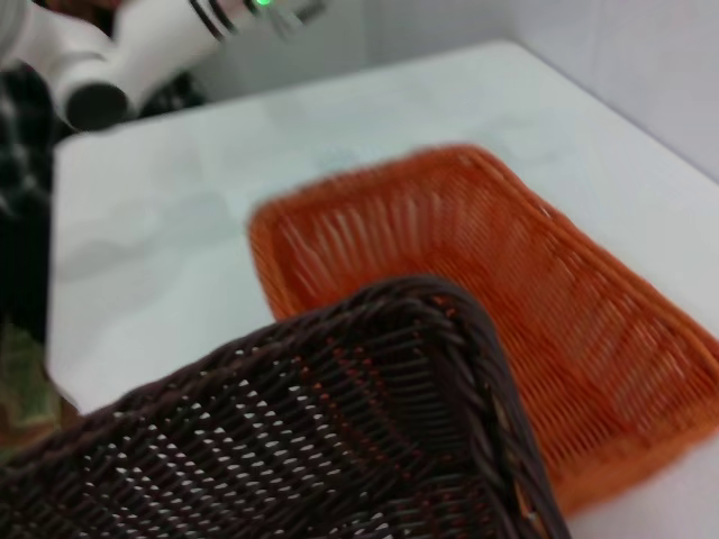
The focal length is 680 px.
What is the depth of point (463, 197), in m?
0.580
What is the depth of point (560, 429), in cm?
45.3
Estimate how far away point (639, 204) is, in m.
0.640
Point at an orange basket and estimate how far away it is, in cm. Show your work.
Pixel: (615, 370)
Endpoints: (311, 186), (690, 444)
Apparent size = √((690 - 311)² + (444 - 186)²) = 458 px
Actual size ≈ 33.2 cm
Distance = focal length · actual size / apparent size = 680 · 33.2 / 458 = 49.3 cm
